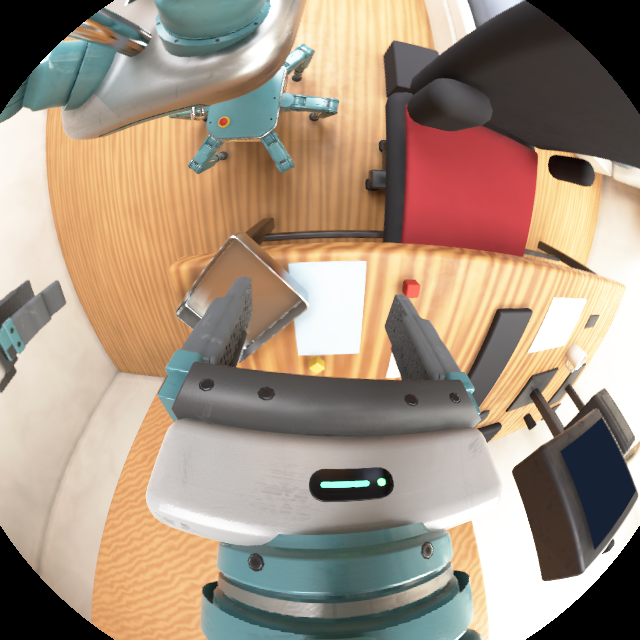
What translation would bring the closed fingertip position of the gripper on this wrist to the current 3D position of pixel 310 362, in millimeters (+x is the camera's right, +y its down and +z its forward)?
(-24, 109, 366)

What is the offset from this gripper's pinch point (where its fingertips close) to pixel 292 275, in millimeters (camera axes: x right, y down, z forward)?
(-52, -70, 256)

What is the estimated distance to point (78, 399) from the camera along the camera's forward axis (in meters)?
1.120

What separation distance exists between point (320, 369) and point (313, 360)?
2.6cm

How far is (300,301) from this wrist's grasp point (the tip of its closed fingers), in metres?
0.285

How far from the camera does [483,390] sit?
613 millimetres

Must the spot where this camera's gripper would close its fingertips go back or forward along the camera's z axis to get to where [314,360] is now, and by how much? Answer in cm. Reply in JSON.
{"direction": "forward", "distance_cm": 36.0}

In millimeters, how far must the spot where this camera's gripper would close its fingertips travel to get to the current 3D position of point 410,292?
303

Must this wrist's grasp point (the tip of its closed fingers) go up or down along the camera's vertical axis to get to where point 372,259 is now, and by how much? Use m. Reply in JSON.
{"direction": "up", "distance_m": 0.098}

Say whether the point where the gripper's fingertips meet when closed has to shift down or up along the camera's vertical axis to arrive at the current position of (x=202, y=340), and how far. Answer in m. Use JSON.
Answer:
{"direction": "down", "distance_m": 0.020}

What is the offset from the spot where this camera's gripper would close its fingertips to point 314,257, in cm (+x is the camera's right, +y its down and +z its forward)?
(-1.2, -9.9, 24.1)

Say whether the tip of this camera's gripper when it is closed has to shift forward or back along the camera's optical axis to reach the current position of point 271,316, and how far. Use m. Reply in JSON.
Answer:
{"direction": "forward", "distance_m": 0.302}

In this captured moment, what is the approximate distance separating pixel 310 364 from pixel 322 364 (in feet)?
0.089

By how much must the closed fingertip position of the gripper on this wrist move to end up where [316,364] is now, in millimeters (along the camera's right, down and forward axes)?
(-10, 110, 349)

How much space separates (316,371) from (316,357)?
0.106 ft

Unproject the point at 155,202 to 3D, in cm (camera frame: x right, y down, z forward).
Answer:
(-92.3, -65.9, 93.4)

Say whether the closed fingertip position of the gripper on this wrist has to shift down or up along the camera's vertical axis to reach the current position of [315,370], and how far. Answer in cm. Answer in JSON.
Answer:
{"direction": "down", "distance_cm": 12.6}

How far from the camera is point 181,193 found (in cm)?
93.0

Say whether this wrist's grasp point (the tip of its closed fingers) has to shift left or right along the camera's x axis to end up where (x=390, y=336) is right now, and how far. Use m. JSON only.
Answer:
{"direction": "right", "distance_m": 0.046}

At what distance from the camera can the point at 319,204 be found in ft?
3.340
